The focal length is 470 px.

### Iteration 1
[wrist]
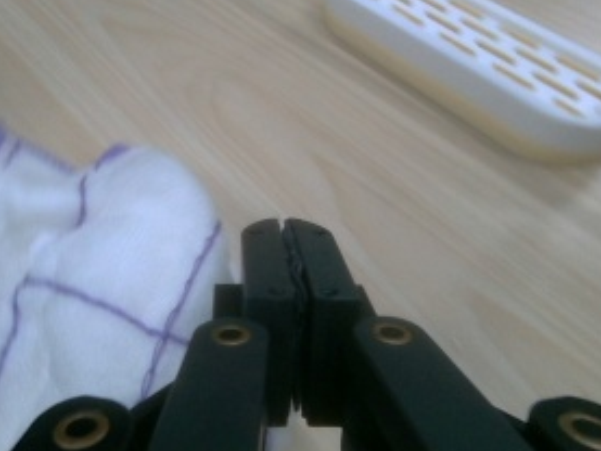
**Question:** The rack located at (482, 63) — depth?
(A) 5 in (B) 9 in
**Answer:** B

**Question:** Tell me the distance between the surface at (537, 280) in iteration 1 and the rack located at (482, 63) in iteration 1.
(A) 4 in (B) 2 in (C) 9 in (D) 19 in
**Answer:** A


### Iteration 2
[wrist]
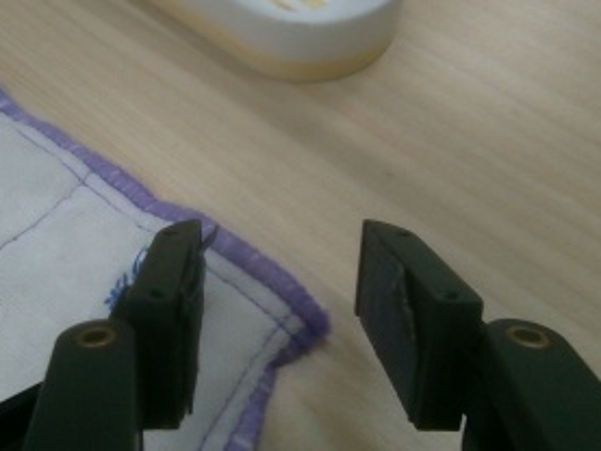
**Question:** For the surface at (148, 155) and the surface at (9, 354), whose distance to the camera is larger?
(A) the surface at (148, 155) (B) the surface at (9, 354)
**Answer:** A


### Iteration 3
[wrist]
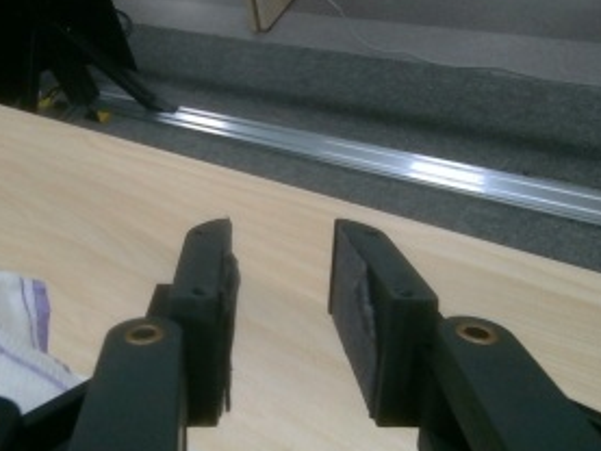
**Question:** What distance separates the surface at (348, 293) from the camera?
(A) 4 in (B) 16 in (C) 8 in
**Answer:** A

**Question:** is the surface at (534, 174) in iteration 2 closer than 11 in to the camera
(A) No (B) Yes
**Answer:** B

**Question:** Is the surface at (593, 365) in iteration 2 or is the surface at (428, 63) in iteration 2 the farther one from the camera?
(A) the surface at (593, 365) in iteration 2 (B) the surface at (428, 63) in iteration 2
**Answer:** B


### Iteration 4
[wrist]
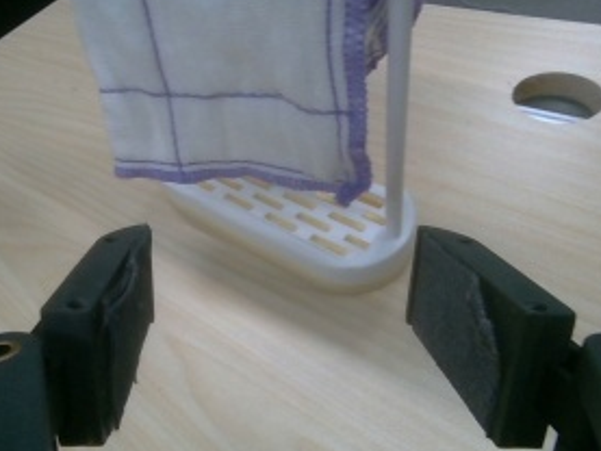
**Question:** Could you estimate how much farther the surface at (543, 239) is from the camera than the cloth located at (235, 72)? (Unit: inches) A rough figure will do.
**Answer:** 3 in

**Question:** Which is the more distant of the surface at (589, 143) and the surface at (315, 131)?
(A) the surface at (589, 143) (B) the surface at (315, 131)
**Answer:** A

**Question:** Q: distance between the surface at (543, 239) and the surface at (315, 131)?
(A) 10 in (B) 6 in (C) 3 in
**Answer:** B

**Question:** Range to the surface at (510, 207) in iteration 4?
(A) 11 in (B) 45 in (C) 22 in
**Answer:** A

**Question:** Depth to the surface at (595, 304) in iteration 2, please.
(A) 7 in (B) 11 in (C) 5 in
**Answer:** C

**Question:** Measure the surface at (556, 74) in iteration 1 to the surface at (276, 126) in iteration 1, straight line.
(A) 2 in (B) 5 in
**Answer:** B

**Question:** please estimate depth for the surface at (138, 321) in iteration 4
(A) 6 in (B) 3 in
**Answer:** B

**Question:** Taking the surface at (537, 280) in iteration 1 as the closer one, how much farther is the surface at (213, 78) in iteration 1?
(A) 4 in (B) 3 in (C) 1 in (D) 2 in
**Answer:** D

